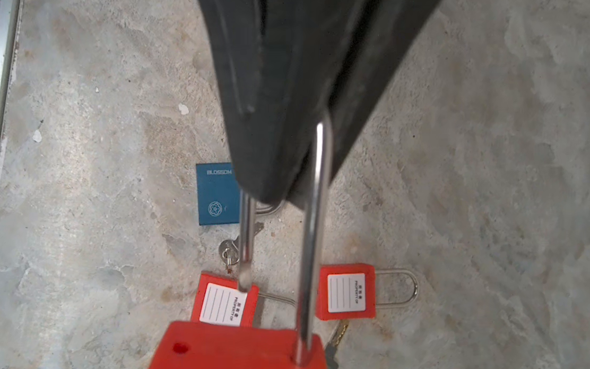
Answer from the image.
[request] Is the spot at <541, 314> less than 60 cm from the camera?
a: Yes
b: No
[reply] a: Yes
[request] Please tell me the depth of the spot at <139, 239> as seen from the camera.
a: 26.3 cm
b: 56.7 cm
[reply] a: 26.3 cm
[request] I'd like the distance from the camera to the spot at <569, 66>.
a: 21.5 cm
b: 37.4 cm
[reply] b: 37.4 cm
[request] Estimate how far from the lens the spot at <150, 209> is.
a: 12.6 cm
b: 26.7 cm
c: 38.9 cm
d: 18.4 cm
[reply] b: 26.7 cm
